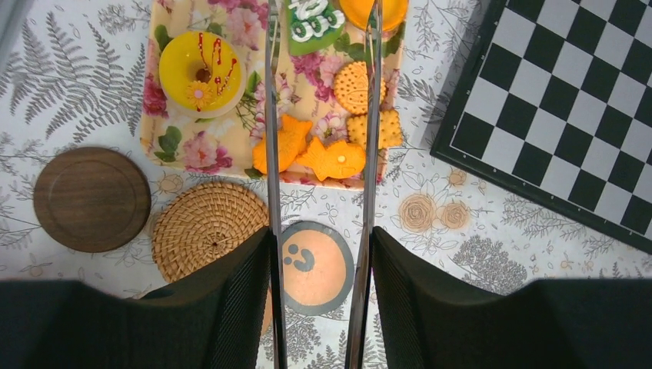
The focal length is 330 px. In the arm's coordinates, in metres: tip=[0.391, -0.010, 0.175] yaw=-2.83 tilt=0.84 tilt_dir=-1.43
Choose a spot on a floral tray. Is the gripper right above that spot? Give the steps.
Floral tray: at (209, 144)
Spot straight below the gripper: (292, 200)
Error right in the image ≈ -0.074 m
Error up in the image ≈ 0.050 m
Image right, in the arm's axes = (cos(yaw), sin(yaw)) = (cos(-2.83), sin(-2.83)) = (-0.952, -0.307)
Image up, in the arm's axes = (-sin(yaw), cos(yaw)) = (0.307, -0.952)
Move = error right × image right + error up × image up = -0.074 × (-0.952, -0.307) + 0.050 × (0.307, -0.952) = (0.086, -0.025) m
Target = tip + move = (0.391, -0.010) + (0.086, -0.025) = (0.477, -0.035) m
Distance to move = √(0.086² + (-0.025)²) = 0.090 m
Lined up (within 0.02 m)? 0.090 ≥ 0.02, so no
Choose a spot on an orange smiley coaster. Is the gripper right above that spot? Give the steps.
Orange smiley coaster: at (317, 257)
Spot straight below the gripper: (292, 200)
Error right in the image ≈ 0.023 m
Error up in the image ≈ -0.055 m
Image right, in the arm's axes = (cos(yaw), sin(yaw)) = (cos(-2.83), sin(-2.83)) = (-0.952, -0.307)
Image up, in the arm's axes = (-sin(yaw), cos(yaw)) = (0.307, -0.952)
Move = error right × image right + error up × image up = 0.023 × (-0.952, -0.307) + (-0.055) × (0.307, -0.952) = (-0.039, 0.045) m
Target = tip + move = (0.391, -0.010) + (-0.039, 0.045) = (0.352, 0.035) m
Distance to move = √((-0.039)² + 0.045²) = 0.060 m
Lined up (within 0.02 m)? 0.060 ≥ 0.02, so no
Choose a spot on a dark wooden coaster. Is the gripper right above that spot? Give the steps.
Dark wooden coaster: at (91, 190)
Spot straight below the gripper: (292, 200)
Error right in the image ≈ -0.169 m
Error up in the image ≈ 0.010 m
Image right, in the arm's axes = (cos(yaw), sin(yaw)) = (cos(-2.83), sin(-2.83)) = (-0.952, -0.307)
Image up, in the arm's axes = (-sin(yaw), cos(yaw)) = (0.307, -0.952)
Move = error right × image right + error up × image up = -0.169 × (-0.952, -0.307) + 0.010 × (0.307, -0.952) = (0.164, 0.042) m
Target = tip + move = (0.391, -0.010) + (0.164, 0.042) = (0.555, 0.032) m
Distance to move = √(0.164² + 0.042²) = 0.169 m
Lined up (within 0.02 m)? 0.169 ≥ 0.02, so no
